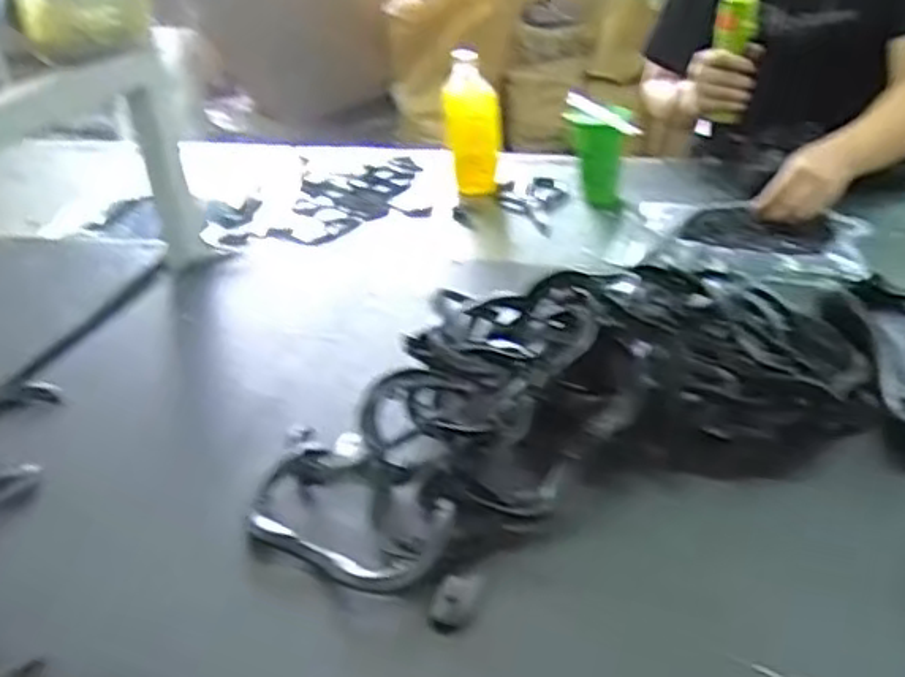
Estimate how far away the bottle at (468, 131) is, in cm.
139.6
